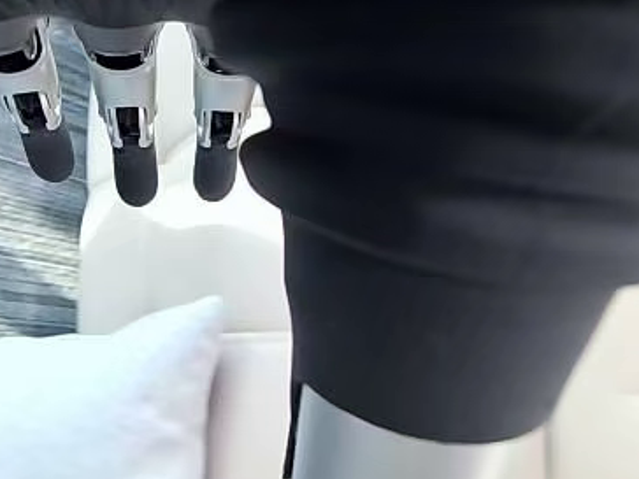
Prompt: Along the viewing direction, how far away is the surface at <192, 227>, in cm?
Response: That's 47.9 cm.

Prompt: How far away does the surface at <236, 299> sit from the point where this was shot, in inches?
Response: I'd say 16.4 in.

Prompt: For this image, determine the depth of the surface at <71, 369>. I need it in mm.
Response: I'd say 342 mm.

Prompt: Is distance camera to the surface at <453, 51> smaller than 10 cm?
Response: yes

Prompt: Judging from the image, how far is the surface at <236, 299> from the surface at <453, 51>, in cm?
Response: Estimated: 38.1 cm.

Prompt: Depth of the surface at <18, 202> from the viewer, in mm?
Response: It's about 582 mm away.

